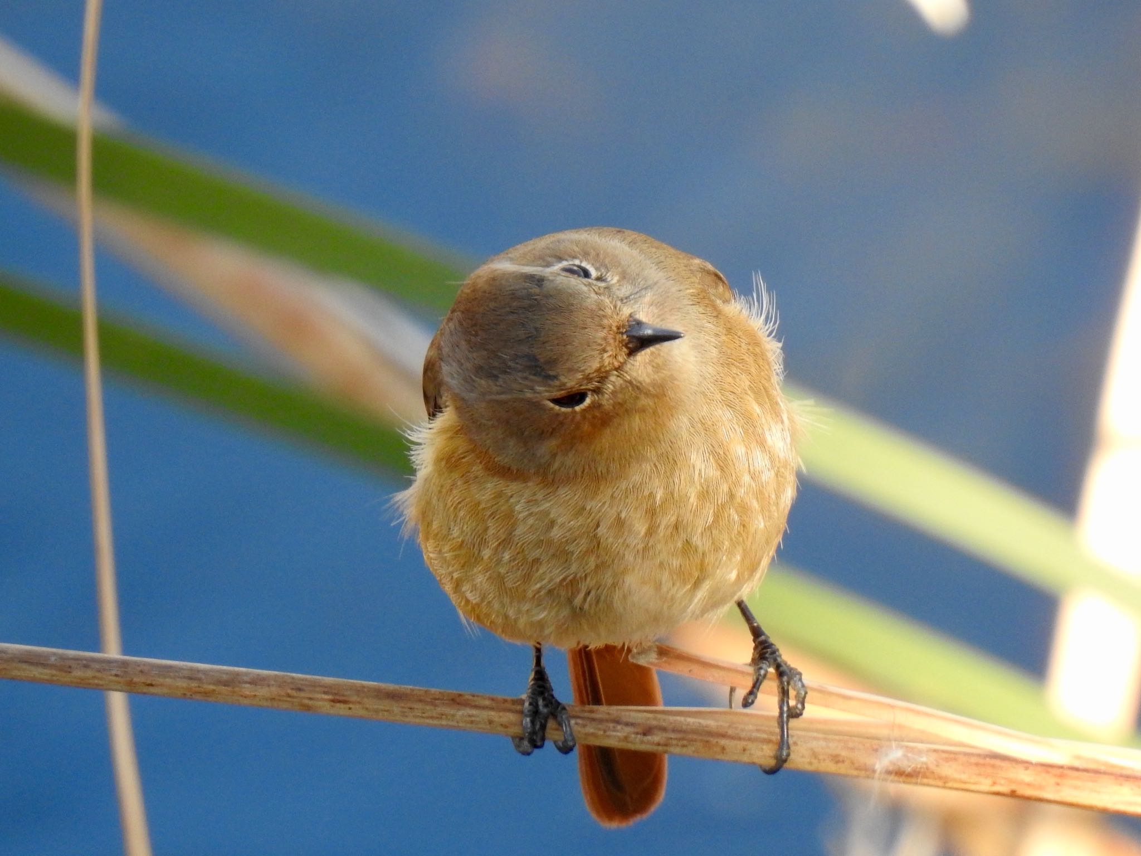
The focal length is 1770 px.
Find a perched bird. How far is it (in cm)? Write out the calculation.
Location: (603, 475)
Edges: (584, 228), (625, 822)
Size in pixels = √((625 - 584)² + (822 - 228)²) = 595 px
Actual size ≈ 8.7 cm
Distance from the camera = focal length × actual size / size in pixels = 1770 × 8.7 / 595 = 25.9 cm
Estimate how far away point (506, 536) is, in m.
0.26
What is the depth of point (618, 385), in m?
0.24
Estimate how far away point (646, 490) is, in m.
0.25
